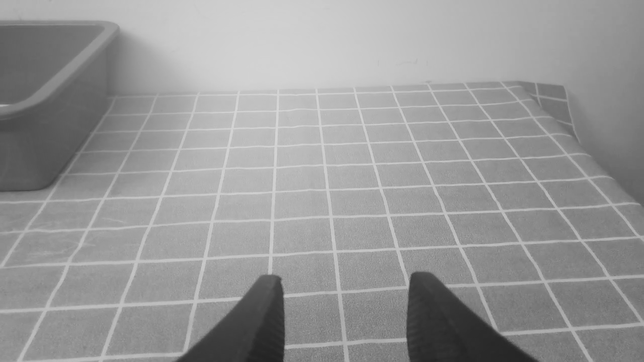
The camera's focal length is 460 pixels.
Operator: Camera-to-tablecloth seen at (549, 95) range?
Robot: 58.8 cm.
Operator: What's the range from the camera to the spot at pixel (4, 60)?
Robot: 49.8 cm.
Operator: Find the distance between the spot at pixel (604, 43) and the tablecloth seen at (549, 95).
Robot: 9.2 cm.
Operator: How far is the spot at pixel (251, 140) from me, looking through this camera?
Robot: 47.2 cm.
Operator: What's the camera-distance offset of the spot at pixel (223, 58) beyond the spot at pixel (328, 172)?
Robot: 12.0 cm.
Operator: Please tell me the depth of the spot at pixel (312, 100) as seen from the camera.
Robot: 55.2 cm.
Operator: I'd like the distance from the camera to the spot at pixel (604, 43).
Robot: 57.7 cm.
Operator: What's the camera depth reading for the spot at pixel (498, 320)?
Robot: 29.3 cm.
